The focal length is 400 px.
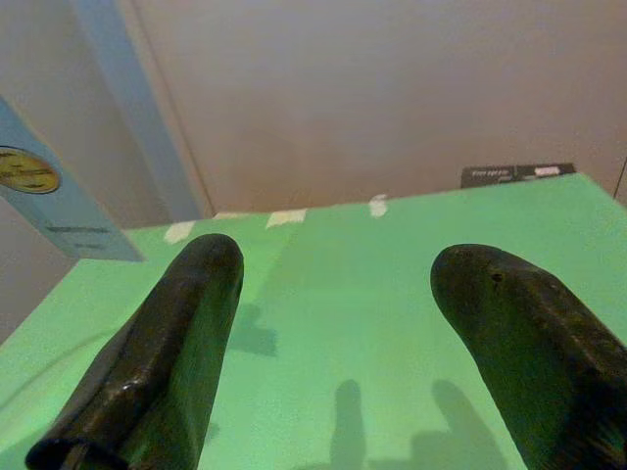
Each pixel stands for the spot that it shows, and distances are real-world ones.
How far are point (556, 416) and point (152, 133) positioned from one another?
3.106 feet

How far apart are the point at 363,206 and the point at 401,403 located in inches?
10.38

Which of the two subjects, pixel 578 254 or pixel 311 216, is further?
pixel 311 216

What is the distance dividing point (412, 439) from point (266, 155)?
71.0 cm

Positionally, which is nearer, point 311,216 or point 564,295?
point 564,295

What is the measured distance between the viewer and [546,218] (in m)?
0.386

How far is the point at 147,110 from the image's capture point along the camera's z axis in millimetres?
863

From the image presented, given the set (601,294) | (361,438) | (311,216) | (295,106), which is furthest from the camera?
(295,106)

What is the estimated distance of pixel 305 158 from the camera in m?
0.841

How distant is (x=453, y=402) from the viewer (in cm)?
23.6

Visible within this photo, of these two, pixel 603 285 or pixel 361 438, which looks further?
pixel 603 285

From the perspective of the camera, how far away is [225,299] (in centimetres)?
8.9

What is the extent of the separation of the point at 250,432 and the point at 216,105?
716 millimetres

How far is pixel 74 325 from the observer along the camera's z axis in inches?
14.49

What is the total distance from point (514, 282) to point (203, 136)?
863 mm

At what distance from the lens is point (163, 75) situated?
81.7 cm

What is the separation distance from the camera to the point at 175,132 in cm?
86.9

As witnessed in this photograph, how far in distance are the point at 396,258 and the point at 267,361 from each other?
0.511ft

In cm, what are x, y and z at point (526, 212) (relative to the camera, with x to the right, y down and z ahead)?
(22.4, -1.8, 40.0)

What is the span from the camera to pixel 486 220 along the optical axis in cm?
40.1

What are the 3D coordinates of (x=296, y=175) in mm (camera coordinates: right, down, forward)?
(-25, -119, 868)

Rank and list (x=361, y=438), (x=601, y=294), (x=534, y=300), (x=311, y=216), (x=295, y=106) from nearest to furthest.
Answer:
1. (x=534, y=300)
2. (x=361, y=438)
3. (x=601, y=294)
4. (x=311, y=216)
5. (x=295, y=106)

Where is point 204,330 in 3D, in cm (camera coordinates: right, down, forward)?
(-1.9, 1.8, 7.3)
